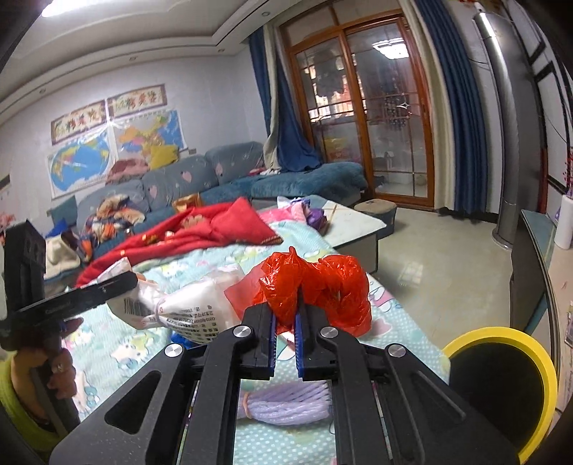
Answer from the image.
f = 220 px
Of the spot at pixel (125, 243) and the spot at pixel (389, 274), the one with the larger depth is the spot at pixel (389, 274).
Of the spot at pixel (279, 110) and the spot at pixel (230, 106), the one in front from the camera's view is the spot at pixel (279, 110).
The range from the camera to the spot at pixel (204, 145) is 2.87 metres.
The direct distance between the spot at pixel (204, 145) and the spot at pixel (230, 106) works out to 0.81 metres.
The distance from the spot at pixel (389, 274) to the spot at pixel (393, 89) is 1.93 metres.
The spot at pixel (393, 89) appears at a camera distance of 1.72 metres.
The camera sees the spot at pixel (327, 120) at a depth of 2.46 metres.
